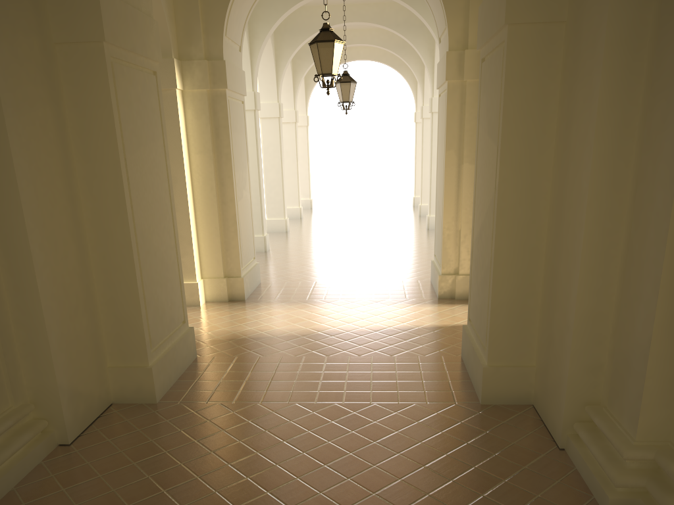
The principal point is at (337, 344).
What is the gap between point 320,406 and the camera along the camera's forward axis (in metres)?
6.15

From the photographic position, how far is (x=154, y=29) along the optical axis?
6.33 meters

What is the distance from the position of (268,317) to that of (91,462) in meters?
4.66

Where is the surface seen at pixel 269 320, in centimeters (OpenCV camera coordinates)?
(-109, -38, 928)

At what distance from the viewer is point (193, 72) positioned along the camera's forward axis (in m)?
9.30

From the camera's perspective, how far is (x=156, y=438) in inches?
219

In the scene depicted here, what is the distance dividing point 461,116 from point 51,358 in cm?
730

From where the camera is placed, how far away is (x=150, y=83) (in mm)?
6305

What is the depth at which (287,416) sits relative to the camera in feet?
19.4

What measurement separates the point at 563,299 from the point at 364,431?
2.18 metres

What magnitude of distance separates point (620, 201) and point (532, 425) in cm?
224

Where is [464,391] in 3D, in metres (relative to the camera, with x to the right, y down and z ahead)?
(1.42, 0.53, 6.41)

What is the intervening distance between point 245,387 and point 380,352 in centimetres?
196

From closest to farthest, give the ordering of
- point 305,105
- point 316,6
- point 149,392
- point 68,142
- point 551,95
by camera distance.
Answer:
point 551,95, point 68,142, point 149,392, point 316,6, point 305,105

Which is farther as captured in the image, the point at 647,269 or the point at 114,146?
the point at 114,146

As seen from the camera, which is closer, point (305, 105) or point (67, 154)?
point (67, 154)

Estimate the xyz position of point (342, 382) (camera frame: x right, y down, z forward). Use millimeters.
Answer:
(66, 445, 6751)

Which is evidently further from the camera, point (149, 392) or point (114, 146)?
point (149, 392)

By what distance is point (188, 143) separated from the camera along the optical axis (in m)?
9.69

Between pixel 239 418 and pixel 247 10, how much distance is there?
25.5ft

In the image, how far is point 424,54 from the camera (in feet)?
56.5

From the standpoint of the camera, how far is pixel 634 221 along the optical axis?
4.24 metres

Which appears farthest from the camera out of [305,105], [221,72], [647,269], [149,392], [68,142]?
[305,105]
